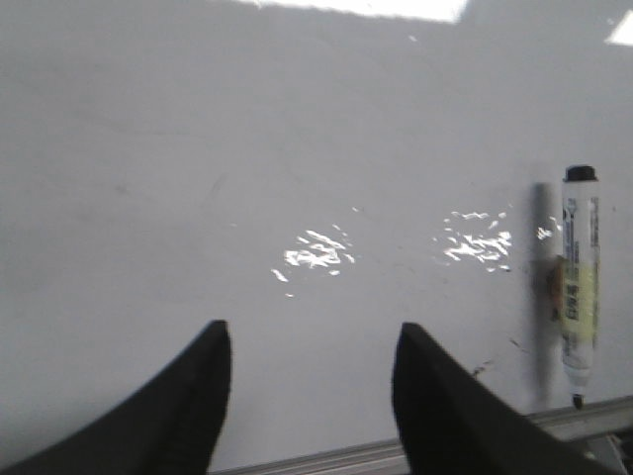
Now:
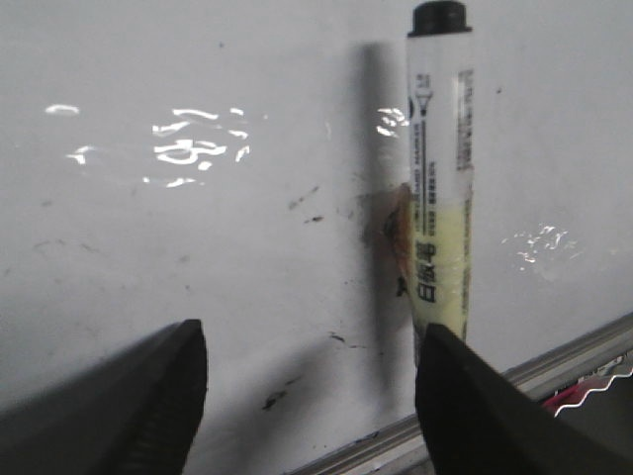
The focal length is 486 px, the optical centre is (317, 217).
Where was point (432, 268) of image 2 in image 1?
[576, 300]
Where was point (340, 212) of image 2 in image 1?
[520, 268]
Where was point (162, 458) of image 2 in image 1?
on the gripper
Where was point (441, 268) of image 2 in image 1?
[581, 300]
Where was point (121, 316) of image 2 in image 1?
[416, 302]
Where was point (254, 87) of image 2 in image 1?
[483, 201]
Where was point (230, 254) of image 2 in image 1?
[464, 282]
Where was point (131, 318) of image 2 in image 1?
[419, 304]
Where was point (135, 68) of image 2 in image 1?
[437, 191]
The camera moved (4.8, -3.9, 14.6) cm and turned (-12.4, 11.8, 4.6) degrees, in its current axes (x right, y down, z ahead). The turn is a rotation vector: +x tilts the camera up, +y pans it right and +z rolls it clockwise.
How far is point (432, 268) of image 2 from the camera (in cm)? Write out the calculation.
Same point in image 1: (576, 300)
Lens distortion: small
Without the rotation = (576, 300) rotated by (12.4, -11.8, -4.6) degrees = (458, 176)
Parallax in y = 176 − 268 = -92 px
Pixels from centre = 176 − 217 = -41 px
Depth = (focal length × move down − pixels from centre × move ahead) / parallax = (486 × (-3.9) − (-41) × 14.6) / (-92) = (-1895.4 − (-598.6)) / (-92) = -1296.8 / (-92) = 14.1 cm
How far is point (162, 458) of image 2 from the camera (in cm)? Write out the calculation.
Same point in image 1: it moves with the camera, so can't triangulate
Depth by eye ≈ 8.2 cm
